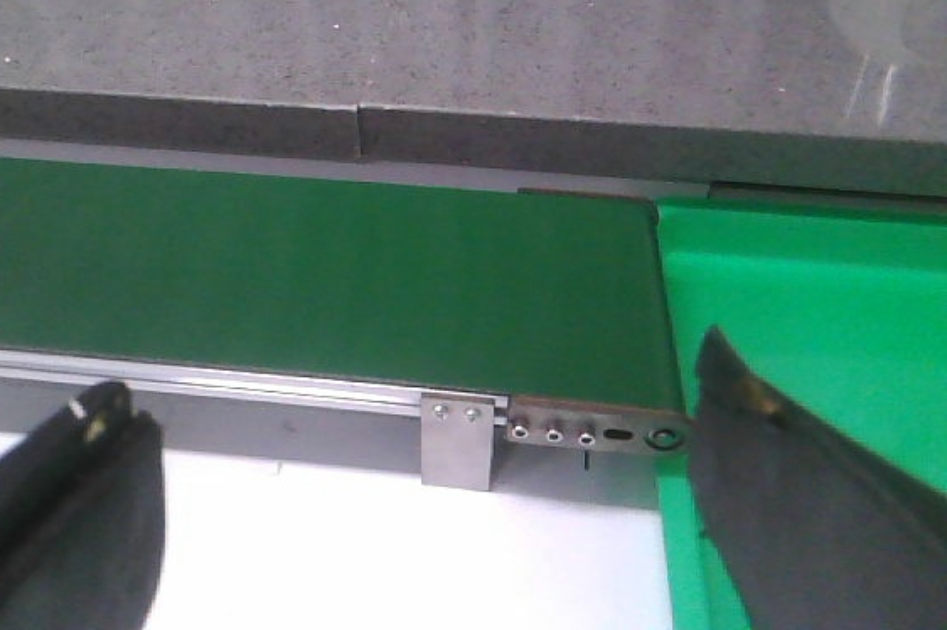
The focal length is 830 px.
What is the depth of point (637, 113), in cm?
50.7
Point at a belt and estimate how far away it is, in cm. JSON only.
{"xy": [256, 268], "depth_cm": 43.8}
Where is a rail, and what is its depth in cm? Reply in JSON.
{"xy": [204, 388], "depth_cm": 39.2}
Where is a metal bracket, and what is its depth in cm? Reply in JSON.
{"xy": [460, 440], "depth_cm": 38.9}
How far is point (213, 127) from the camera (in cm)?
54.3
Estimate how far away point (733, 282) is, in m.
0.524
